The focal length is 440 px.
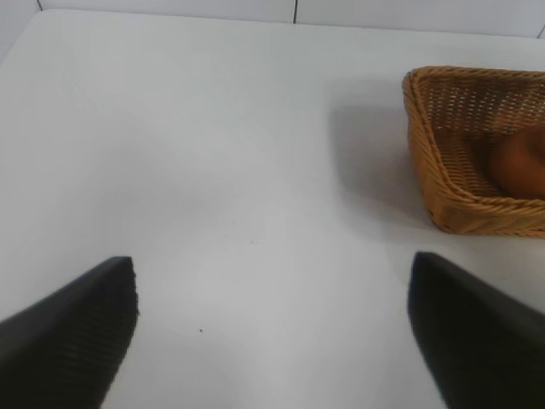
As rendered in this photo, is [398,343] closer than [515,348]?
No

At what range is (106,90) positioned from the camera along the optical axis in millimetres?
564

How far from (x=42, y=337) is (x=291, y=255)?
0.36 m

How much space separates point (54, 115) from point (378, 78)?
42.2 centimetres

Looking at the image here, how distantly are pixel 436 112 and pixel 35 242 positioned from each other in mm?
445

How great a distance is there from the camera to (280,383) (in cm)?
35.2

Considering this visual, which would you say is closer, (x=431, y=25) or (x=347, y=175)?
(x=347, y=175)

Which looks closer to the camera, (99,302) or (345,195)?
(99,302)

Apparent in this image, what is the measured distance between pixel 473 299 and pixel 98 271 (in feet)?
0.28

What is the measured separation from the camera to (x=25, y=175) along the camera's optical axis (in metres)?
0.47

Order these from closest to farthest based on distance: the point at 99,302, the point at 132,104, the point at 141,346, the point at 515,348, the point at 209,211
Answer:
1. the point at 515,348
2. the point at 99,302
3. the point at 141,346
4. the point at 209,211
5. the point at 132,104

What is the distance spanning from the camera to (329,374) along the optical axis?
1.175ft

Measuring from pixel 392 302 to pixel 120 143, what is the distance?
34.3 cm

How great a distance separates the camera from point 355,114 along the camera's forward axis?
0.56 m

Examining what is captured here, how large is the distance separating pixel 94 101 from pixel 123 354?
0.50 metres

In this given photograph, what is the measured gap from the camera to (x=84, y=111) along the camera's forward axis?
53.8 centimetres

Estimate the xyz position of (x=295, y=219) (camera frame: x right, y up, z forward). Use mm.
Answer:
(18, -27, 454)

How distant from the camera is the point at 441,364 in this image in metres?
0.11

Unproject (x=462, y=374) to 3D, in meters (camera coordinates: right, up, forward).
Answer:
(0.040, -0.039, 0.096)

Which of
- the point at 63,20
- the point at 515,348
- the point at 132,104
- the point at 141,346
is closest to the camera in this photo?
the point at 515,348

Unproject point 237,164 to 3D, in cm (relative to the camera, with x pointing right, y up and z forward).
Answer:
(-4.6, 3.2, 49.8)

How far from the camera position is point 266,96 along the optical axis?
57.7 cm

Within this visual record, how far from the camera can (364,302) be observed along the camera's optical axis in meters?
0.40
